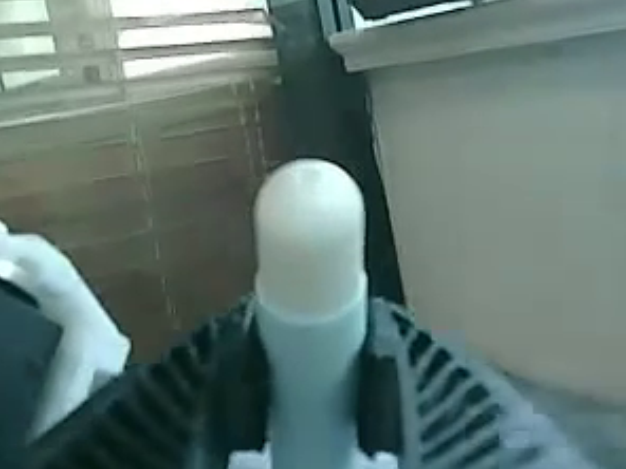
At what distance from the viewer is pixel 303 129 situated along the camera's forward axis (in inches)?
32.80

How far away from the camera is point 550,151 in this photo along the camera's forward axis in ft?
2.208

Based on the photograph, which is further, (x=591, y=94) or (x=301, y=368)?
(x=591, y=94)

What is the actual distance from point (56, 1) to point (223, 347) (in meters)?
0.685

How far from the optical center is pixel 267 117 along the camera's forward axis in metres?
0.821

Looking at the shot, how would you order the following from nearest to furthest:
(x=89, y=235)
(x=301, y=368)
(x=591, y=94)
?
(x=301, y=368), (x=591, y=94), (x=89, y=235)

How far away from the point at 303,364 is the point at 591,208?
56.6cm

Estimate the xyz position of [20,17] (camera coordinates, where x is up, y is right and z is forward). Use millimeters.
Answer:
(167, -225, 734)

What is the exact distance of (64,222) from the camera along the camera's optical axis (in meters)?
0.743

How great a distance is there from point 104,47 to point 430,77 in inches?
10.37

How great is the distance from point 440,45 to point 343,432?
2.092 ft

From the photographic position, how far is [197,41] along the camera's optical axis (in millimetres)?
793

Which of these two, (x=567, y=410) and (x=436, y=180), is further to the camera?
(x=436, y=180)

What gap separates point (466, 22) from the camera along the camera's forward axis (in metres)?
0.698

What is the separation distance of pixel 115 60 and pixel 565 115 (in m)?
0.356

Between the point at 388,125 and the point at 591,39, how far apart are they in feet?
0.807

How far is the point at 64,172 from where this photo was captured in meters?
0.741

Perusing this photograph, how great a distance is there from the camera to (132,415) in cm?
10.5

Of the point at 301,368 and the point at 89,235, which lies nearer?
the point at 301,368

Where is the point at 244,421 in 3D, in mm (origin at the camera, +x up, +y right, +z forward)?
(-23, -8, 119)

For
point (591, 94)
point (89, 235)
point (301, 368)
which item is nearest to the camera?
point (301, 368)

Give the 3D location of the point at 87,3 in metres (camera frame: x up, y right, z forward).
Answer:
(0.184, -0.179, 0.755)

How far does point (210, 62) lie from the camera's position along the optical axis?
0.797 meters
